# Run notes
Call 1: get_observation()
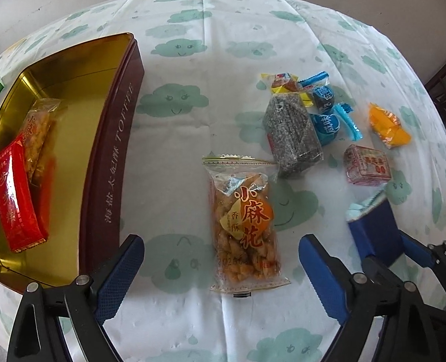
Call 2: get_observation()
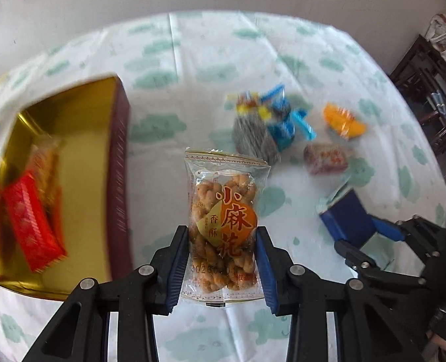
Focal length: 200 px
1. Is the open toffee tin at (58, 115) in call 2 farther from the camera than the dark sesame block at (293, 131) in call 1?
yes
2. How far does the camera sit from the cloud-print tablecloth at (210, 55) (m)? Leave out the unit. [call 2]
0.288
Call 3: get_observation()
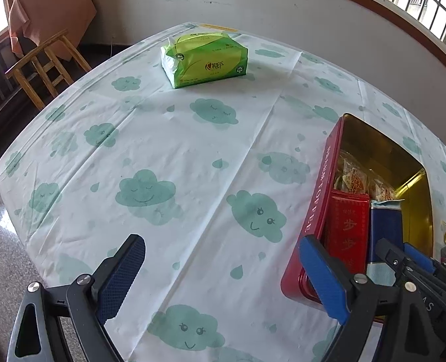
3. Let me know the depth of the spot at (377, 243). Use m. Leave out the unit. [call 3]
0.156
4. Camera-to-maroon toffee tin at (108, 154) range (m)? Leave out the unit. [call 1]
0.121
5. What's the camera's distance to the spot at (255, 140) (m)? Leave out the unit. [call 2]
0.184
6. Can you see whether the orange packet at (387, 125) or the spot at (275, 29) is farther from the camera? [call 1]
spot at (275, 29)
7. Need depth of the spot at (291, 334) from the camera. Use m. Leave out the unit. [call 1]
0.119
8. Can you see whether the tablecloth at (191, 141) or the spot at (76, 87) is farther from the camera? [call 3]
spot at (76, 87)
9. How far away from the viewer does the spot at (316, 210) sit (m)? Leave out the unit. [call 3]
0.172
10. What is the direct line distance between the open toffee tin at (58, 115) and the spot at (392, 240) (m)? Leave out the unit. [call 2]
0.450
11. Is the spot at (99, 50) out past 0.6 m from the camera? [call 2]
no
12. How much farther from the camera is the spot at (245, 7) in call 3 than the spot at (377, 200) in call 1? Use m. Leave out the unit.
0.720
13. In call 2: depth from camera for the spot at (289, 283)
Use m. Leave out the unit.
0.071
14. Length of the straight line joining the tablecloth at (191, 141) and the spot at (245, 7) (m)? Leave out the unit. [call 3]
1.155
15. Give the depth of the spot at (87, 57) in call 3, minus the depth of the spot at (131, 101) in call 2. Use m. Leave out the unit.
1.336
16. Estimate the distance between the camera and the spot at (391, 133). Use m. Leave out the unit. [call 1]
0.164
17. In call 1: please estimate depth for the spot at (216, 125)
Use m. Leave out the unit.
0.171
